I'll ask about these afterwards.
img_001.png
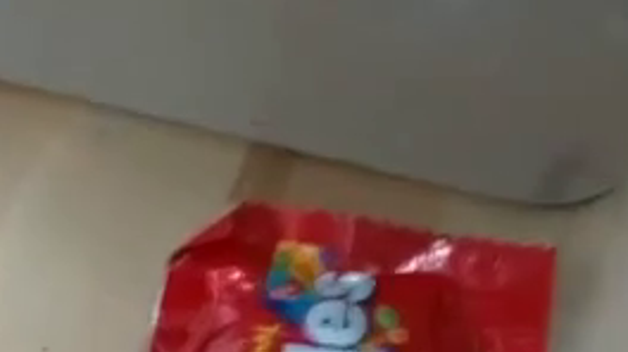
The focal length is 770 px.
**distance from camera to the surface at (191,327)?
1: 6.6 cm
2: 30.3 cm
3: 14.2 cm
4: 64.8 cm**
3

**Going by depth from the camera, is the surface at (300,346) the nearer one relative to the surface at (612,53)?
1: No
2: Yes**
1

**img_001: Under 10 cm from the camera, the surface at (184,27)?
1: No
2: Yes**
1

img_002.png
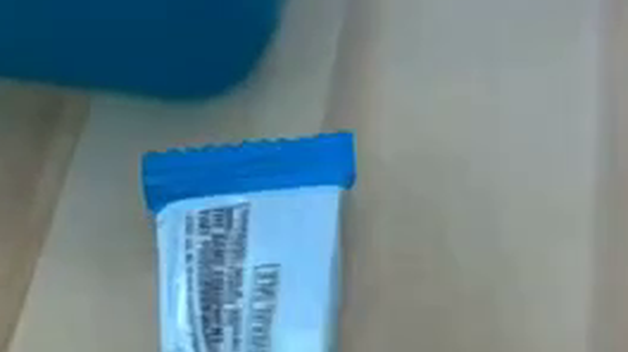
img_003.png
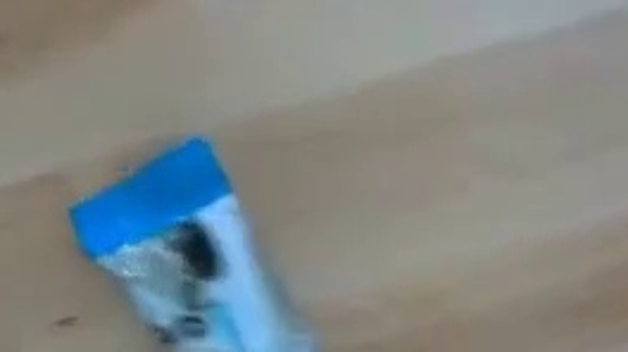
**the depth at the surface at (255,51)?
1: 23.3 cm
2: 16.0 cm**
2

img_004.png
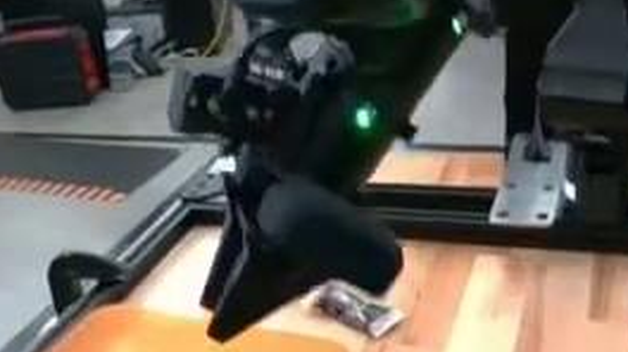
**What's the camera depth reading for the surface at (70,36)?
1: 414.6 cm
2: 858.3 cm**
1

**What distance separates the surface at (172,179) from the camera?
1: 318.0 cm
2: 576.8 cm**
1

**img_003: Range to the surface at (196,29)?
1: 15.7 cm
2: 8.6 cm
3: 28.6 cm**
1

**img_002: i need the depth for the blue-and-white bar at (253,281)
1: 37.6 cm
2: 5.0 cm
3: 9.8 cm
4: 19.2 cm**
3

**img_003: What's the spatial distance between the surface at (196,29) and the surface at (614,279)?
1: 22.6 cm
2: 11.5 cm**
2

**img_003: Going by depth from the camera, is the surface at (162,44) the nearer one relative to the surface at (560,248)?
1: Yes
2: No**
1

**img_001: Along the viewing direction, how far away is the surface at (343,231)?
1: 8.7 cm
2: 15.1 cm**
2

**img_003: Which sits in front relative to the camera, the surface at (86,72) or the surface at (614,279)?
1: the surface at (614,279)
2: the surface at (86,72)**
2

